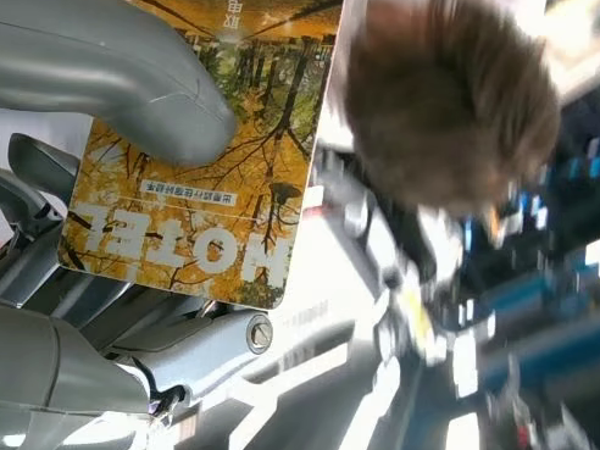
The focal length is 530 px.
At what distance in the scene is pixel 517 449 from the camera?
6.905 ft

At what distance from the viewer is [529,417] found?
2074 mm

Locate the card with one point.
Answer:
(262, 150)

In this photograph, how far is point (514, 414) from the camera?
2107 mm

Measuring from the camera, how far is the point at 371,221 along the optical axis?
193.2 cm
